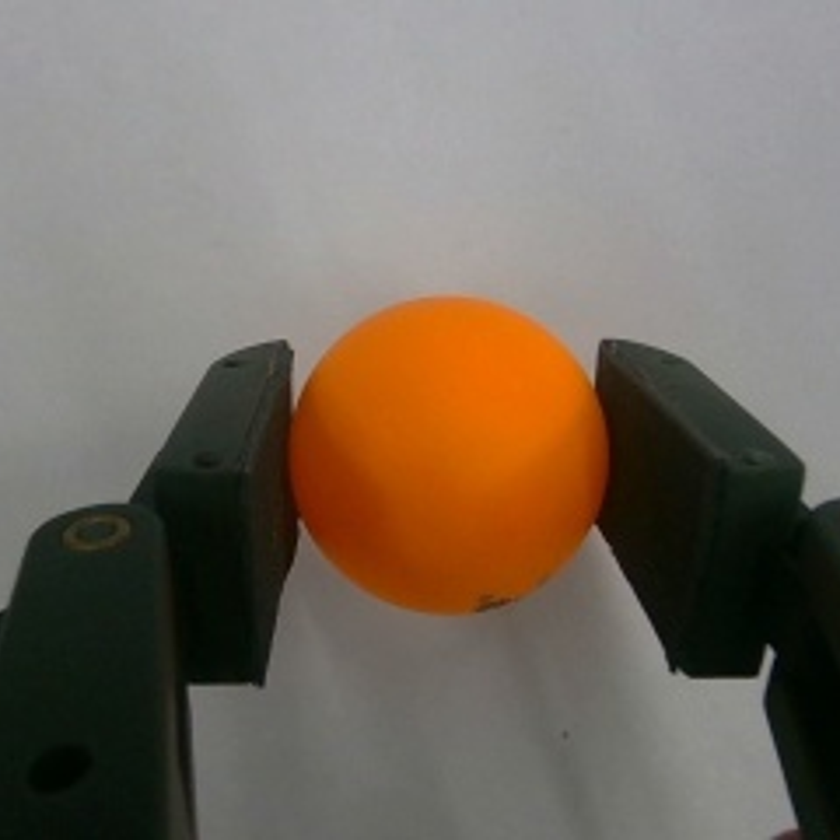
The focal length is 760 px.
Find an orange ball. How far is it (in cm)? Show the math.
Pixel: (446, 432)
Endpoints: (292, 455), (607, 455)
Size in the image = 607 - 292 = 315 px
Physical size: about 4.0 cm
Depth = focal length * physical size / size in the image = 760 * 4.0 / 315 = 9.7 cm
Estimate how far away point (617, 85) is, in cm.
13.6
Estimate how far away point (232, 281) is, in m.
0.134
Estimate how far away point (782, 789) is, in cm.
12.2
